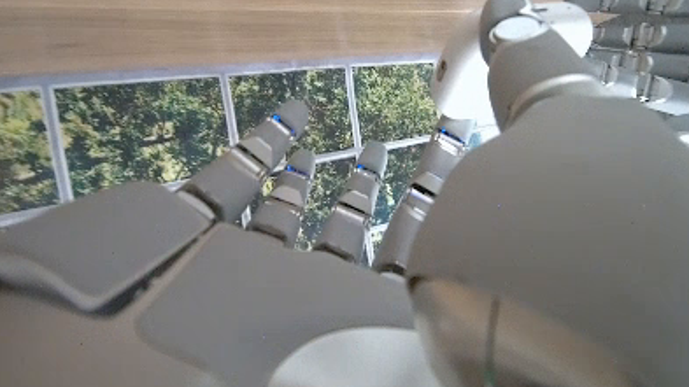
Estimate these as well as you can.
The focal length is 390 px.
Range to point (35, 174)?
Estimated at 43.9 centimetres.
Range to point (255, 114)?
Estimated at 54.4 centimetres.
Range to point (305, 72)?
Estimated at 57.8 centimetres.
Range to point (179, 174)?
Estimated at 50.5 centimetres.
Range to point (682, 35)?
Estimated at 23.6 centimetres.
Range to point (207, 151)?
Estimated at 51.9 centimetres.
